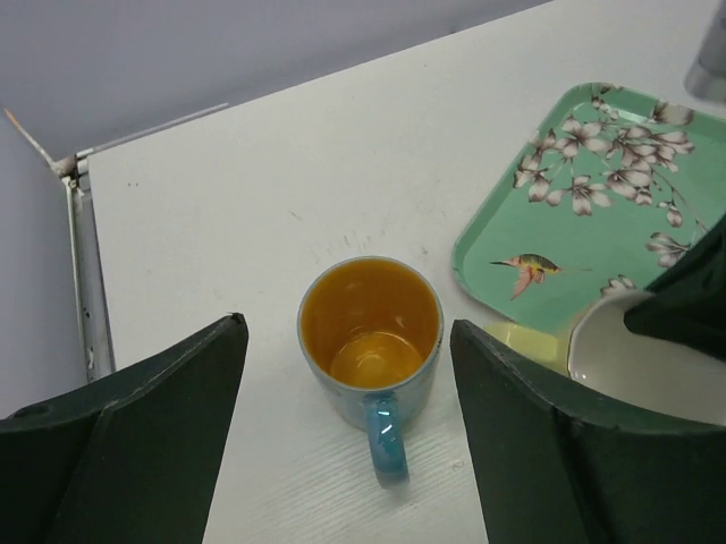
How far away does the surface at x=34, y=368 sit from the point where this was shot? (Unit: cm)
Around 35.1cm.

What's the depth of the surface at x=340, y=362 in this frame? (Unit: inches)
13.8in, roughly.

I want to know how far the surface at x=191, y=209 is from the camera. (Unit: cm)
It's roughly 45.7cm from the lens.

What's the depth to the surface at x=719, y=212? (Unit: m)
Its depth is about 0.397m.

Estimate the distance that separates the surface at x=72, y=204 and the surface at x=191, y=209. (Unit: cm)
16.6cm

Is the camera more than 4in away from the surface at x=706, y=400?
Yep.

